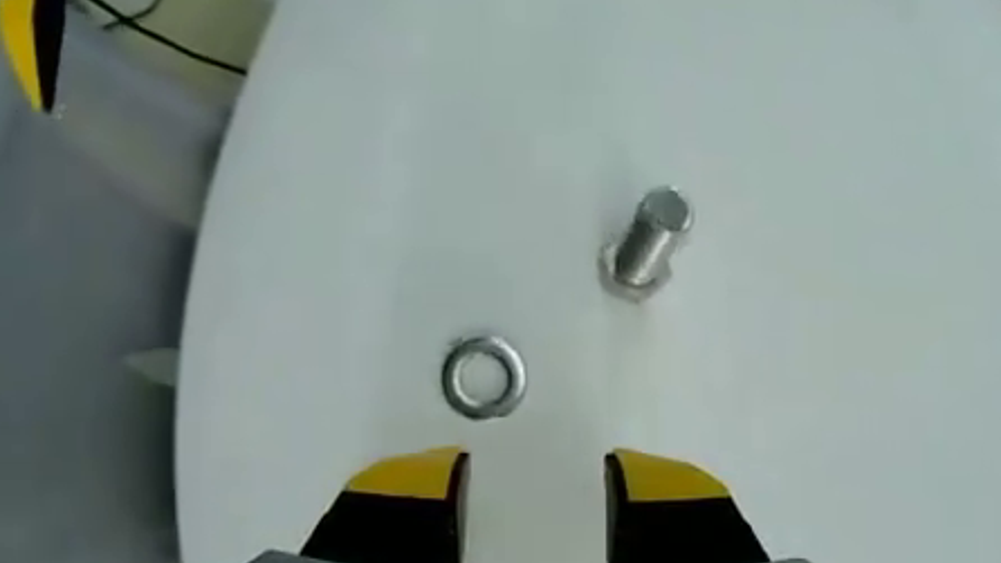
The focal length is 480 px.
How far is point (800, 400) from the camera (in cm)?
18.6
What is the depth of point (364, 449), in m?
0.19
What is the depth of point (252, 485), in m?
0.18
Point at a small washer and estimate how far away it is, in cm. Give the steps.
Pixel: (470, 348)
Edge pixels: (484, 335), (484, 418)
Apparent size = 418 - 335 = 83 px
Real size ~ 3.6 cm
Depth = focal length * real size / apparent size = 480 * 3.6 / 83 = 20.8 cm
